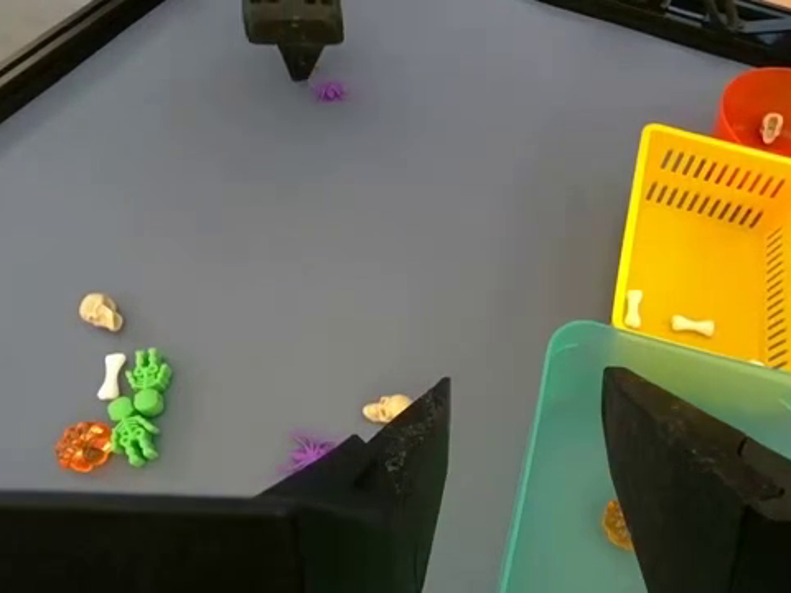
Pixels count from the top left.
Suppose the robot is aiming for the white bone but is positioned above the purple trinket by mistake. To fix this, should it move right or left? left
Compared with the purple trinket, does the orange pumpkin need the focus ring turned more toward minimum focus? yes
If you covered the left half of this photo with your hand, would most of the orange pumpkin still be visible? no
A graduated filter darkens the photo progressively toward its top edge. Which of the orange pumpkin or the purple trinket gets darkened more? the purple trinket
Sliding the white bone toward the purple trinket? Push it left or right, as the camera sees it? right
If pixel rows were numbered from the bottom of the photo upward, which of the purple trinket or the orange pumpkin would sit on a higher-numbered row? the purple trinket
